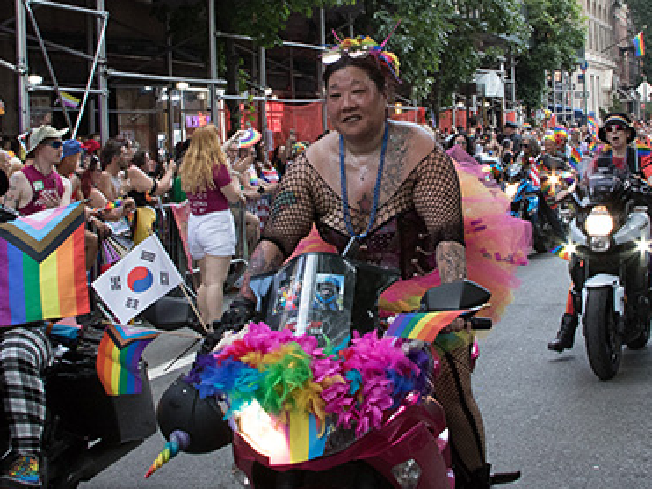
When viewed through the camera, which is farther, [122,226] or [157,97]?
[157,97]

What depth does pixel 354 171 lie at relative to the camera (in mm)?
4473

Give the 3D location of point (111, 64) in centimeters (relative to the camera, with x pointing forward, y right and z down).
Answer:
(1988, -369, -310)

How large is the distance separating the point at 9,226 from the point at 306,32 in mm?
21626

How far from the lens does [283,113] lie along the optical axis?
21970 mm

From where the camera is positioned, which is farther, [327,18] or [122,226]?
[327,18]

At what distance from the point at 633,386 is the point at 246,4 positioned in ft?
39.1

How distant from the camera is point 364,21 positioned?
86.5 ft

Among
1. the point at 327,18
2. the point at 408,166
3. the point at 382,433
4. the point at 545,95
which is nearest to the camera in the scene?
the point at 382,433

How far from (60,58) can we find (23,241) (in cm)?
1439

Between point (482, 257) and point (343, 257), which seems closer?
point (343, 257)

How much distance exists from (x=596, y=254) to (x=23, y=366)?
478 cm

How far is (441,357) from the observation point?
432 centimetres

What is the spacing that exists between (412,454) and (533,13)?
4224cm

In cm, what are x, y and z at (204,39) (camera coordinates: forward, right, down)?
(1990, -208, -352)

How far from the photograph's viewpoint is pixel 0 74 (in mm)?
17537

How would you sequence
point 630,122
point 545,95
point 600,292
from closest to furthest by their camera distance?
1. point 600,292
2. point 630,122
3. point 545,95

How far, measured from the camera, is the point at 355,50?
4.45m

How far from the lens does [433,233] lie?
170 inches

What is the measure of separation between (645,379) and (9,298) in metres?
4.91

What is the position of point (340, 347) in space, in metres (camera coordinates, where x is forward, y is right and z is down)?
(3.45, 0.04, 0.30)

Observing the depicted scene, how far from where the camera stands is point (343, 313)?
11.7 ft

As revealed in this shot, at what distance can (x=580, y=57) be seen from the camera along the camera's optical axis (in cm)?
7424
